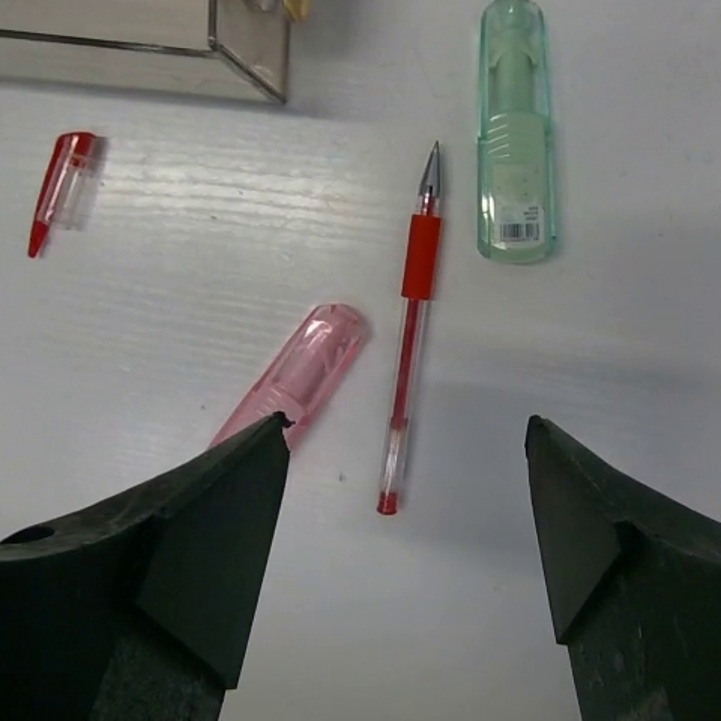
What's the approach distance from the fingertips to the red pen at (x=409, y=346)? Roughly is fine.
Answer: 6 centimeters.
